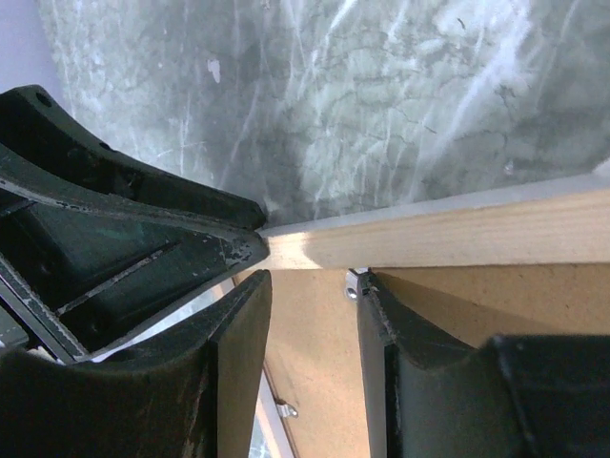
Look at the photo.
The real-world distance between the point at <311, 31> and the point at <132, 273> is approximately 11.6 centimeters.
In this image, the depth of the point at <197, 293> is roughly 17.5 centimeters.
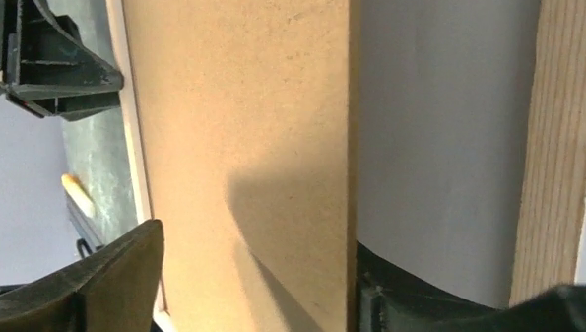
The real-world distance between the point at <208, 131> and the point at <126, 30> is approximately 20.5 centimeters.
In this image, the depth of the point at <208, 131> is roughly 17.0 centimeters.
